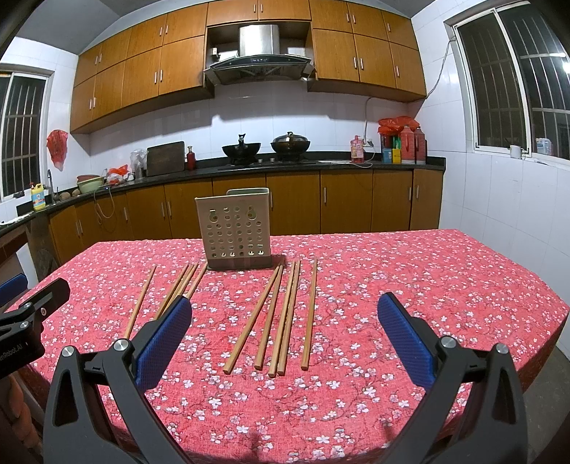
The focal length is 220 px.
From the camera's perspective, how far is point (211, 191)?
1.496 metres

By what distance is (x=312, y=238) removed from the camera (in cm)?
56.0

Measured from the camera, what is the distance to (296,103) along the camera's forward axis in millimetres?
1851

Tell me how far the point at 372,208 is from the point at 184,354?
1654mm

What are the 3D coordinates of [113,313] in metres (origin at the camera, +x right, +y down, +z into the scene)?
(-0.279, 0.132, 0.266)

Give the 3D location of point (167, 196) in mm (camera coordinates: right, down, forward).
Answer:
(-866, -261, 1472)

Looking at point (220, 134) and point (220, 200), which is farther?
point (220, 134)

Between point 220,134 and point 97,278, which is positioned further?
point 220,134

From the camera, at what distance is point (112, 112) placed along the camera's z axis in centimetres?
136.2

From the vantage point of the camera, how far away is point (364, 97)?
73.13 inches

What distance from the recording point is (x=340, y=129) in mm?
1951

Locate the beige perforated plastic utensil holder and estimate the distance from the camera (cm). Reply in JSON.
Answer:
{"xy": [237, 232], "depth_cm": 39.9}

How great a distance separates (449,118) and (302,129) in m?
1.379

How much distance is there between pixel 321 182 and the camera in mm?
1539

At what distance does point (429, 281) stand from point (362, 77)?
1.839 m

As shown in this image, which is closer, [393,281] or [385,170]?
[393,281]

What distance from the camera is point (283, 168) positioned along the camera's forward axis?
1488 millimetres

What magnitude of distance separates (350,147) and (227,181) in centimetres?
120.8
